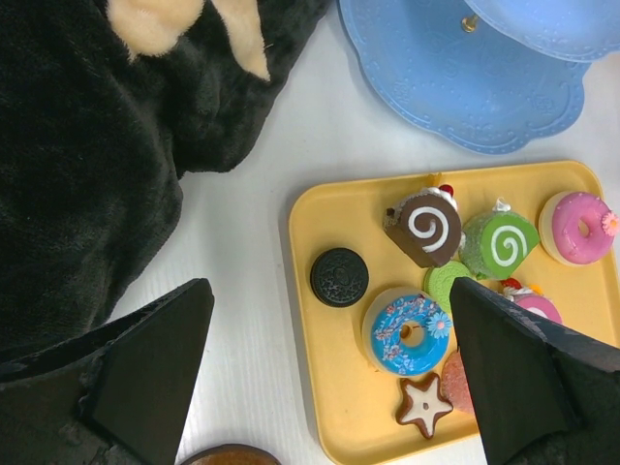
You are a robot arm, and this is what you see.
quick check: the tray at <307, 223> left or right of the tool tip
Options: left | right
left
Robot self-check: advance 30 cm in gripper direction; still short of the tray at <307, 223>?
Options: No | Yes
No
